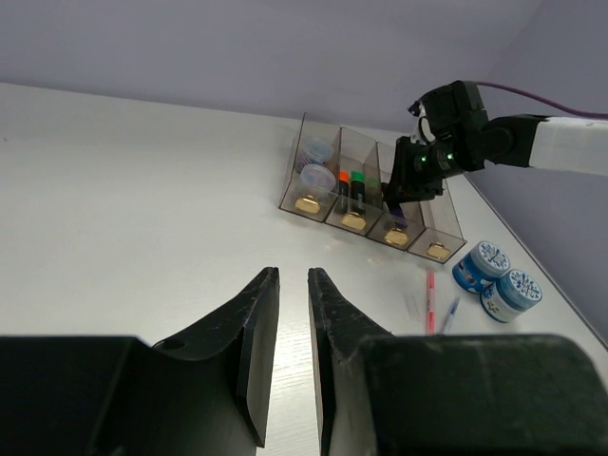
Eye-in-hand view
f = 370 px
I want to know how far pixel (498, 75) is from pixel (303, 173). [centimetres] 62.1 centimetres or so.
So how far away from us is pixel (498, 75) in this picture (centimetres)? 88.7 centimetres from the camera.
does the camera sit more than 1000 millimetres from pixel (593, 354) No
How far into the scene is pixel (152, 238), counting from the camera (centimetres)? Depth: 47.4 centimetres.
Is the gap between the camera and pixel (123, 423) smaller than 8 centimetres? Yes
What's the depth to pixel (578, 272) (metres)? It's about 0.756 metres away.
